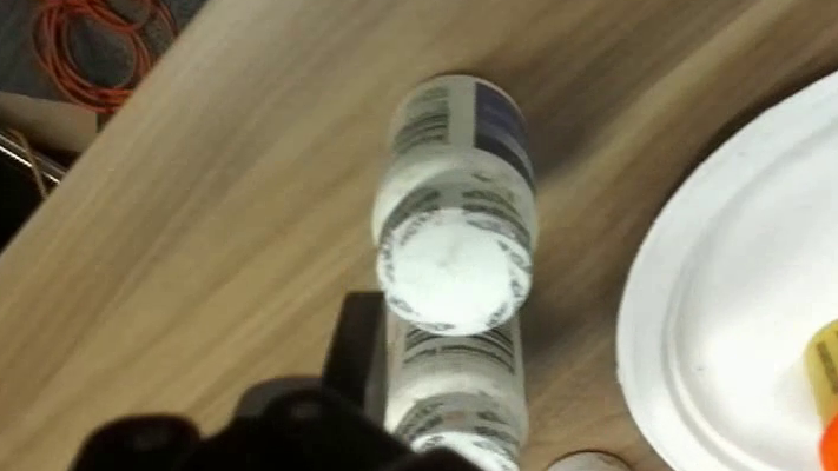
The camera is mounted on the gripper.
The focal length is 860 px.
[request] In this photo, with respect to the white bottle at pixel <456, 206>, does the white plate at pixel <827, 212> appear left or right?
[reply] Right
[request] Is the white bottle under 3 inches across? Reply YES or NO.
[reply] YES
